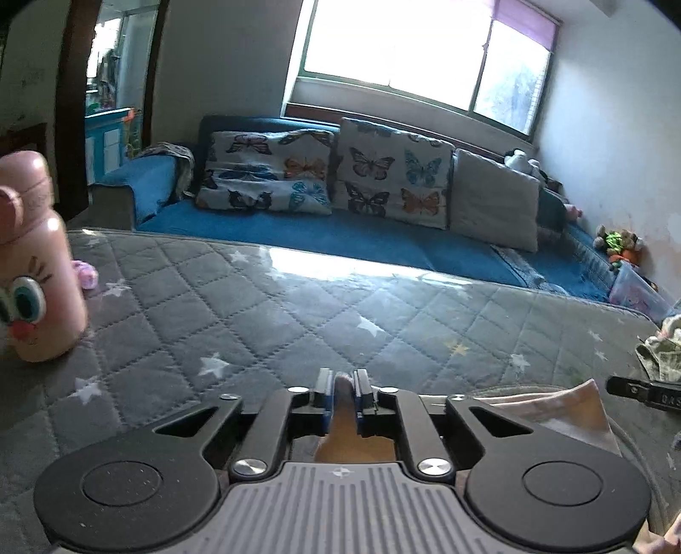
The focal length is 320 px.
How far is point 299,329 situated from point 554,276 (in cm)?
160.6

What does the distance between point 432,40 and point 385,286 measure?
2544 mm

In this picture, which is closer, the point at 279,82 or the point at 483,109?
the point at 279,82

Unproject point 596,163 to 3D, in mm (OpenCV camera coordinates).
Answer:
(1799, -952, 1522)

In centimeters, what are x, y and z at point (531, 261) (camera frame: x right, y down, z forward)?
(102.9, -20.1, 148.4)

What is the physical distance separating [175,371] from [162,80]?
1.87 m

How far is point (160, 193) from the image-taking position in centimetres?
107.2

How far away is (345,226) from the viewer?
1.32 meters

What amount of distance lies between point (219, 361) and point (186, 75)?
1.80 meters

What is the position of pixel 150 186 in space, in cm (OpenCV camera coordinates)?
(-73.5, -42.5, 98.8)

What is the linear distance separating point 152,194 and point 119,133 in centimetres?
226.0

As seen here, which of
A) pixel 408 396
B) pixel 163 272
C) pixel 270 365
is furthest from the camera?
pixel 163 272

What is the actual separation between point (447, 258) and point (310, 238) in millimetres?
588

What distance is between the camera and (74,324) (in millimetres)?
179

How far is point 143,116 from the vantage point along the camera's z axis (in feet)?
4.39

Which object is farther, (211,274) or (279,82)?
(279,82)

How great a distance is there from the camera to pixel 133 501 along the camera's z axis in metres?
0.04

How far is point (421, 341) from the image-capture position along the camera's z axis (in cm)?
28.4

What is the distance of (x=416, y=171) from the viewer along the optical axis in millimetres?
1471

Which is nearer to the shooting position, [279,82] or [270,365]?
[270,365]

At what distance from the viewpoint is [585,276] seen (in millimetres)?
1471

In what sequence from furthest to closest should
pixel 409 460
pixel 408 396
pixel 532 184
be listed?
pixel 532 184
pixel 408 396
pixel 409 460

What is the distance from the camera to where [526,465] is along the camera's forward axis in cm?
5.3
